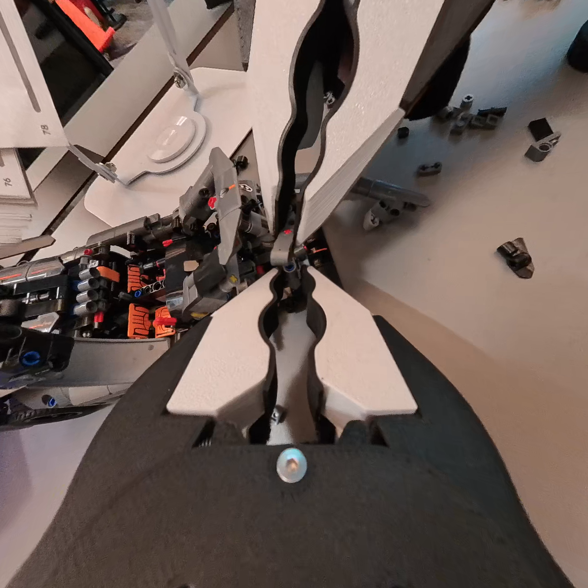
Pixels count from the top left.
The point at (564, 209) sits 143 mm from the camera.
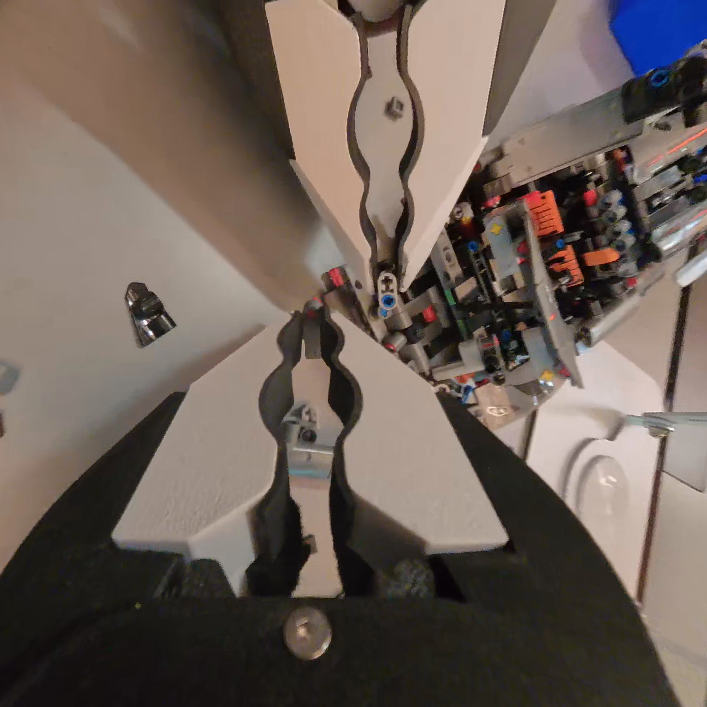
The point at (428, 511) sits 70 mm from the camera.
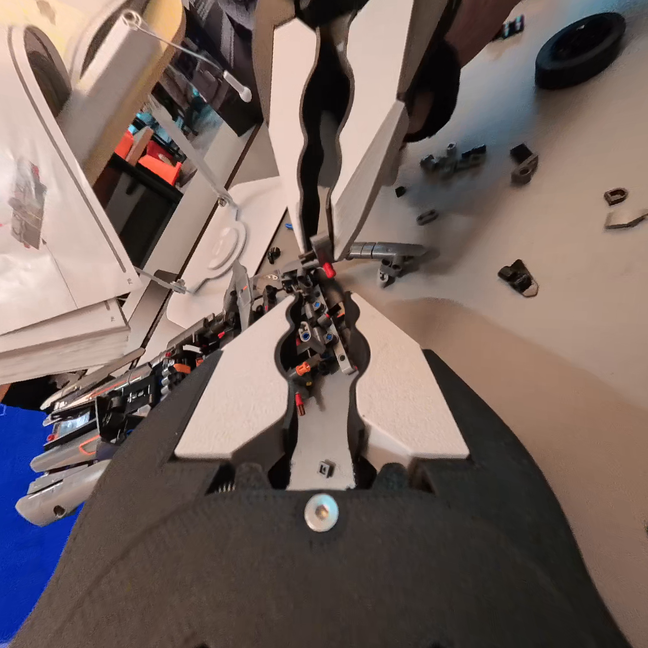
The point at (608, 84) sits 170 mm from the camera.
